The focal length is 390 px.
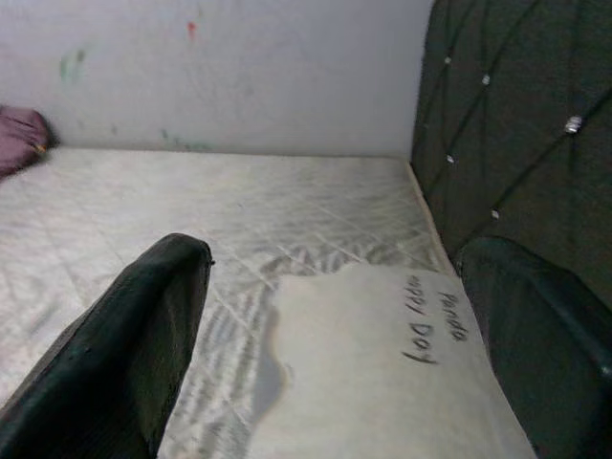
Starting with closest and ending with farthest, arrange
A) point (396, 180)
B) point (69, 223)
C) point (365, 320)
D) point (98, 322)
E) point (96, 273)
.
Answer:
point (98, 322) < point (365, 320) < point (96, 273) < point (69, 223) < point (396, 180)

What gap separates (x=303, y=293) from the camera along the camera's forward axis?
527 millimetres

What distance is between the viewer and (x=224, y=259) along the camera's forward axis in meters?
0.80

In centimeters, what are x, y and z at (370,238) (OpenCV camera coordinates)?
(14.5, 3.0, 86.3)

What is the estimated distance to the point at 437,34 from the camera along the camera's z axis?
953mm

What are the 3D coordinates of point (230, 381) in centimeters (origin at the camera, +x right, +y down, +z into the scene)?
(-10.6, 22.3, 55.6)

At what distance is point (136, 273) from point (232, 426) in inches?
19.47

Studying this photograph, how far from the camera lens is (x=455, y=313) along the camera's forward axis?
460 mm

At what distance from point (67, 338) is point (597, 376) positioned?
0.272ft

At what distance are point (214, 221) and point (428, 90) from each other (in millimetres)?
647

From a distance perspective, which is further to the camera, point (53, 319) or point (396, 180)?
point (396, 180)

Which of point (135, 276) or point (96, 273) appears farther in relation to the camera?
point (96, 273)

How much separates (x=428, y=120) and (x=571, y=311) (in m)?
1.02

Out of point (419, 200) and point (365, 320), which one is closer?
point (365, 320)

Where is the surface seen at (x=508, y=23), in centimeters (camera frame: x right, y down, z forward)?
(29.7, -29.4, 56.9)

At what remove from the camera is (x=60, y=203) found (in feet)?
3.35

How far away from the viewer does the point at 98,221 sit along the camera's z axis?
94.1cm

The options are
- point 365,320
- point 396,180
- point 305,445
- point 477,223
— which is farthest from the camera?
point 396,180

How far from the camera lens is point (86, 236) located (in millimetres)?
882

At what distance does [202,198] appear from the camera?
1041 millimetres

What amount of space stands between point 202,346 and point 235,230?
13.29 inches

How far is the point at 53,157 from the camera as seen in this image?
1310 mm

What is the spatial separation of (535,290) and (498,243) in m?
0.02
